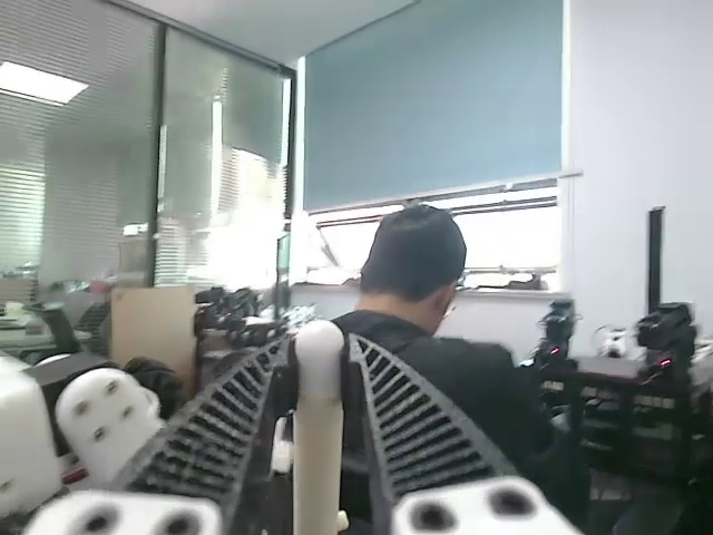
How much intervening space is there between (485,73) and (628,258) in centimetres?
124.4

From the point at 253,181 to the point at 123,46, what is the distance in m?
1.11

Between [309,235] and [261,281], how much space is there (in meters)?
0.48

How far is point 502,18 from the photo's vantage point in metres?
2.69

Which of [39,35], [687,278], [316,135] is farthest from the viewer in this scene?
[316,135]

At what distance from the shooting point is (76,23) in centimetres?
280.1

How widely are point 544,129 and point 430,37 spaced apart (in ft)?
3.14

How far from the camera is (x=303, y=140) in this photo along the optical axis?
12.343ft

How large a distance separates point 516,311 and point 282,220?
181.4cm

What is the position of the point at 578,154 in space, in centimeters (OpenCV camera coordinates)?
(108.9, -52.4, 242.5)

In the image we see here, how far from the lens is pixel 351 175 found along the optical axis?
3425mm

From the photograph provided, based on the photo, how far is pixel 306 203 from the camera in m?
3.71

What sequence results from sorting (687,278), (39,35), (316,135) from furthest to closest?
(316,135) → (39,35) → (687,278)

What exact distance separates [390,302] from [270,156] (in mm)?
3014

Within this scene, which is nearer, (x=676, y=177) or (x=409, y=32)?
(x=676, y=177)

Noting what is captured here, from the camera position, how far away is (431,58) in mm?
3002

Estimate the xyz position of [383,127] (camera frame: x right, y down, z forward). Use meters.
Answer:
(0.208, -0.874, 3.239)

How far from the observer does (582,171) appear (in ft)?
7.90

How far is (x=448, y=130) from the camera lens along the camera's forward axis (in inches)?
114.96

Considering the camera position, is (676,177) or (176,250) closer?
(676,177)

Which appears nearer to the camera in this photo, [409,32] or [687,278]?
[687,278]

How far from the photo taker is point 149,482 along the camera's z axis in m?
0.08

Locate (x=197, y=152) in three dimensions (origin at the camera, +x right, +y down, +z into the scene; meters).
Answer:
(-1.000, -0.725, 3.284)
